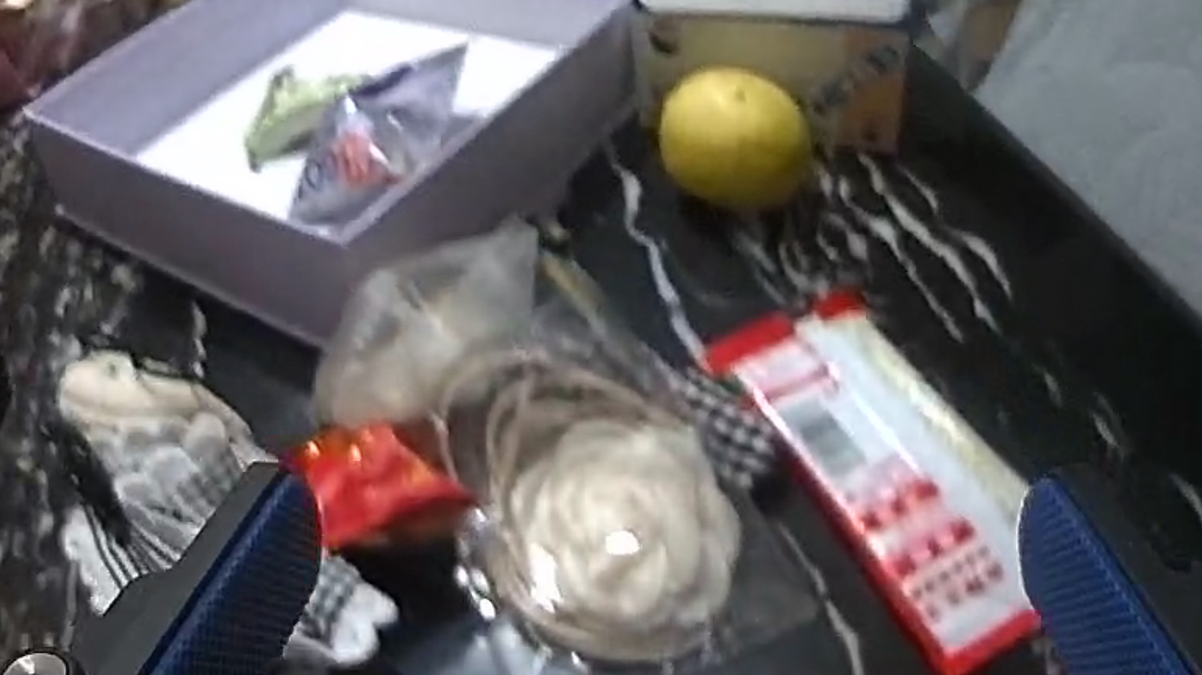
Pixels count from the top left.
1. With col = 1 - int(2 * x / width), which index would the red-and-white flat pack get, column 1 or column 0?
column 0
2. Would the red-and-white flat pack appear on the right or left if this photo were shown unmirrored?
right
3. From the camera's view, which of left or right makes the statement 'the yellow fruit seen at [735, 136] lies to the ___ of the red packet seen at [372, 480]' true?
right
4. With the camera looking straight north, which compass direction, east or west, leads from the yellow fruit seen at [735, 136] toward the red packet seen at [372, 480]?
west
